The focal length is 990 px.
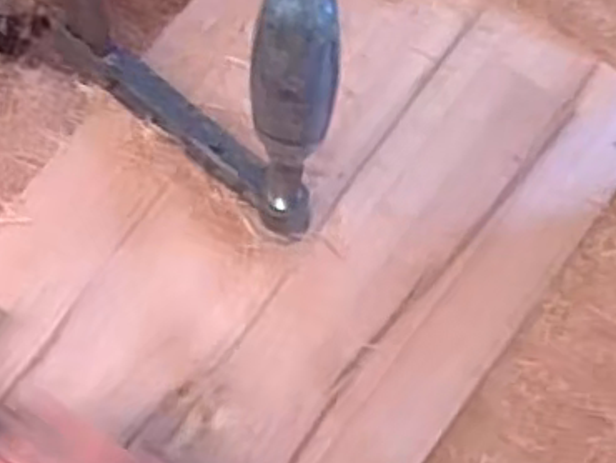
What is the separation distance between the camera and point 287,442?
0.499 meters

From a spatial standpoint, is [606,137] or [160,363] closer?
[160,363]

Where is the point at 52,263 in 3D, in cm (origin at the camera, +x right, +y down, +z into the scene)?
(-13.3, 1.7, 50.7)

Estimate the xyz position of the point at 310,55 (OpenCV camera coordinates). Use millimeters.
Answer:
(1, -59, 330)

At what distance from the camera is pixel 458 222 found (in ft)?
1.748

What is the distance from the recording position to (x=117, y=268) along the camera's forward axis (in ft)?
1.674

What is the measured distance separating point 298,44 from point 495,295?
0.812 feet

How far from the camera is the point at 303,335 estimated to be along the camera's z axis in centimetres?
51.1

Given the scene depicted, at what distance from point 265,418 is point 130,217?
4.89 inches

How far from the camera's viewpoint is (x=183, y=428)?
0.493 meters

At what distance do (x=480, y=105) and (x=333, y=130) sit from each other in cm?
8.2

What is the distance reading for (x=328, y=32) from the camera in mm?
325

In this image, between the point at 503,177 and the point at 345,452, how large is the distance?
6.56 inches

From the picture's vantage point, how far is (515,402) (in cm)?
53.0

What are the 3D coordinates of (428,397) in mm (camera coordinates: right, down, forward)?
(60, 83, 517)

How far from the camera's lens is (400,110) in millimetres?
547

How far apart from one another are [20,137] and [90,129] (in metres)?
0.182

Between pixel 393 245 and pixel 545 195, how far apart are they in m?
0.089

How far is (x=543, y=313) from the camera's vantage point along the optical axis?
0.538m

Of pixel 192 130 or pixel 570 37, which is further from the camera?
pixel 570 37
